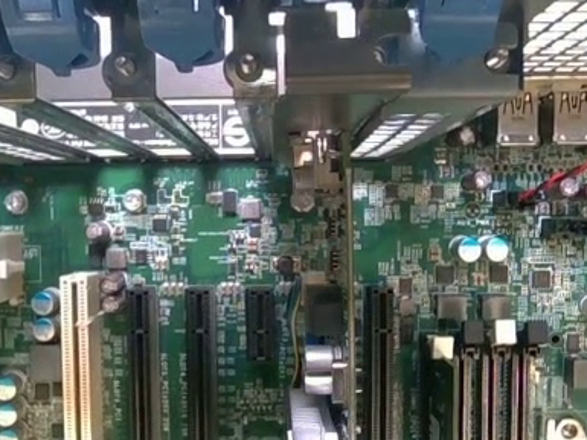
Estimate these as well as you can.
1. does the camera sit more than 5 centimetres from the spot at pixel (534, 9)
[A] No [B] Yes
B
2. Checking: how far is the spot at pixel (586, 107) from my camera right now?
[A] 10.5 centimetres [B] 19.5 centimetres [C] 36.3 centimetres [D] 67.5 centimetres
B
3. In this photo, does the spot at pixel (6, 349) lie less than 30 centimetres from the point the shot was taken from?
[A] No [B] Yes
B
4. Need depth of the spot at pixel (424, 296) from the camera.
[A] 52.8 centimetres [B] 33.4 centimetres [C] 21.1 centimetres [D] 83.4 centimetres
C
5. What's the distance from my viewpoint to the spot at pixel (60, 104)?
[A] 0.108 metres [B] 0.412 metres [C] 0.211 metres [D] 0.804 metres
A
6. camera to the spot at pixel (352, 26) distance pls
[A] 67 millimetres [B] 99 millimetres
B
